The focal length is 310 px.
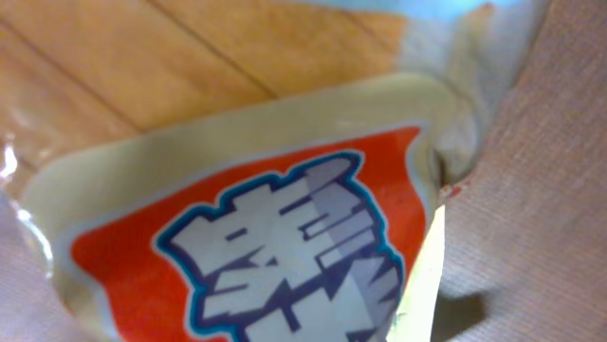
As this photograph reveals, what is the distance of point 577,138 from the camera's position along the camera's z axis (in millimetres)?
97

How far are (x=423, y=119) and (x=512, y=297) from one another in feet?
0.24

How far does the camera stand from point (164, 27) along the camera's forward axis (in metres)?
0.10

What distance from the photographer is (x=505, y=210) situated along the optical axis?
4.09 inches

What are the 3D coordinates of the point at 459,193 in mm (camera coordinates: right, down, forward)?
(54, 8, 104)

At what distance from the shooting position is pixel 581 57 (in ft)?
0.30

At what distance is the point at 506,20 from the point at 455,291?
91mm

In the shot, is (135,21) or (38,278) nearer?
(135,21)

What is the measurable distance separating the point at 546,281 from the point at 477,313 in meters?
0.03

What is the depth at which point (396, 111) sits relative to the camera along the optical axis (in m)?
0.10

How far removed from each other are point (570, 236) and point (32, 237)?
7.88 inches

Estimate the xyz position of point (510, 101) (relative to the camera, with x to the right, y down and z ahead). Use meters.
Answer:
(0.066, -0.022, 0.096)

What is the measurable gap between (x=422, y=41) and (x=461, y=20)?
1.2 centimetres

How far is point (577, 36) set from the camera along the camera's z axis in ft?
0.30

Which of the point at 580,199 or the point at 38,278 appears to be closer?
the point at 580,199

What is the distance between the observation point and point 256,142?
0.11 m

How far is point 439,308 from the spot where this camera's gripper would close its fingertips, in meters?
0.06

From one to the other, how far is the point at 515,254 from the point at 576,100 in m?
0.05

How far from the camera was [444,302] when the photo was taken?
113 mm

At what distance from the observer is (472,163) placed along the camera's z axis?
0.331 ft

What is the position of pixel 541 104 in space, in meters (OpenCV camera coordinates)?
(0.075, -0.020, 0.095)

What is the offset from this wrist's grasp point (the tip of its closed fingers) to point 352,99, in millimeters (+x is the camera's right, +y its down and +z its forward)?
(17, -58, 8)

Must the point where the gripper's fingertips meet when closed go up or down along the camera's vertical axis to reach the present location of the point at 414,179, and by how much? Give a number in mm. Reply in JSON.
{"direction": "up", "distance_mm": 32}

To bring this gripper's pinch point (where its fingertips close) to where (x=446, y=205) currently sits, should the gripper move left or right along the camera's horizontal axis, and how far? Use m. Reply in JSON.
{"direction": "right", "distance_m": 0.050}

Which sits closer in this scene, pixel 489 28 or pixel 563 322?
pixel 489 28
